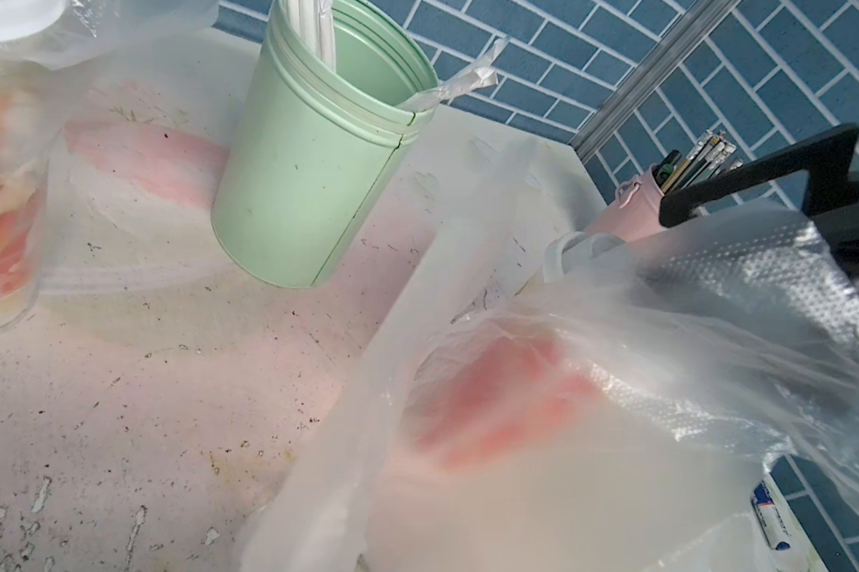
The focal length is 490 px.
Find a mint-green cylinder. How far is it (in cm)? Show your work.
Position in the image: (323, 137)
Edges: (242, 117), (398, 163)
Size in the image = √((398 − 242)² + (163 − 117)²) = 163 px
Physical size ≈ 9.9 cm
Distance from the camera = focal length × physical size ÷ size in the image = 490 × 9.9 ÷ 163 = 29.8 cm
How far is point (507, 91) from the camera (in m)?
0.73
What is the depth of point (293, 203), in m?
0.32
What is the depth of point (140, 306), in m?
0.30
